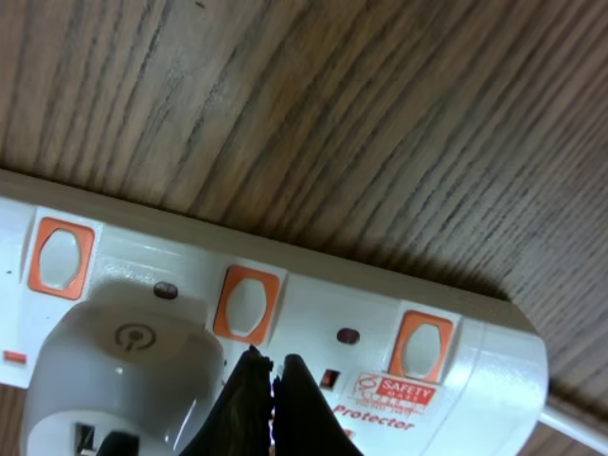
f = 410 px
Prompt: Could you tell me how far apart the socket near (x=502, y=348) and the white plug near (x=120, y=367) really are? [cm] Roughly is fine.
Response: 11 centimeters or so.

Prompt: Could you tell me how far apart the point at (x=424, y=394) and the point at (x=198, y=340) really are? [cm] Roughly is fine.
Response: 7 centimeters or so.

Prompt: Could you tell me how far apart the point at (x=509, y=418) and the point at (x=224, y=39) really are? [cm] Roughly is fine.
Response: 15 centimeters or so.

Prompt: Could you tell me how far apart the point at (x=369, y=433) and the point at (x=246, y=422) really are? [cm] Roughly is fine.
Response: 9 centimeters or so.

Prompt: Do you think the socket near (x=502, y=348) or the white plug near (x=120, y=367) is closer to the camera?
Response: The white plug sits closer.

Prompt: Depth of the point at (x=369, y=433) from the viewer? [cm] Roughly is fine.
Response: I'd say 14 centimeters.

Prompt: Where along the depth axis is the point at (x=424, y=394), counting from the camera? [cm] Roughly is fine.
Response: Approximately 13 centimeters.

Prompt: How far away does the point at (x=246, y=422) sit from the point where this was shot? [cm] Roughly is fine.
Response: Looks like 6 centimeters.

